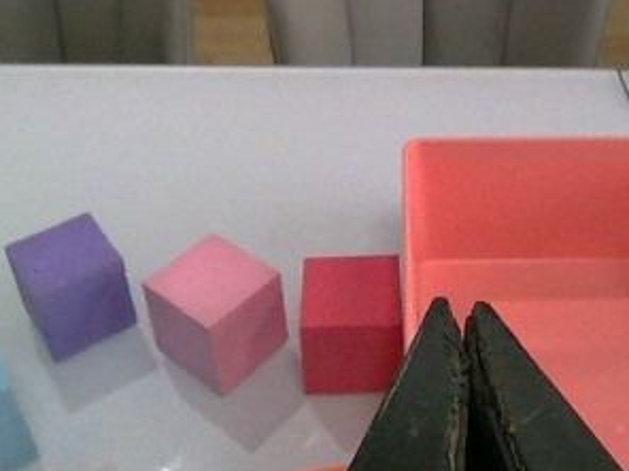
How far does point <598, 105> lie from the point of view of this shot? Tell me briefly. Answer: It's about 78.8 cm away.
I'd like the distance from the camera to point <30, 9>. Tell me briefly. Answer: Around 124.1 cm.
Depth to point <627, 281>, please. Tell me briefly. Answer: Roughly 58.9 cm from the viewpoint.
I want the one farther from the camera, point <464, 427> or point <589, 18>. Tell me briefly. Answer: That's point <589, 18>.
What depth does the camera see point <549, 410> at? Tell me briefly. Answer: It's about 8.0 cm away.
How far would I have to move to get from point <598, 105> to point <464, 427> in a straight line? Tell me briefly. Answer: It's about 76.6 cm.
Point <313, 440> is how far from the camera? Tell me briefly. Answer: Depth: 51.5 cm.
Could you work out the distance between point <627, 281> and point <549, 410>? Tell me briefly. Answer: approx 54.7 cm
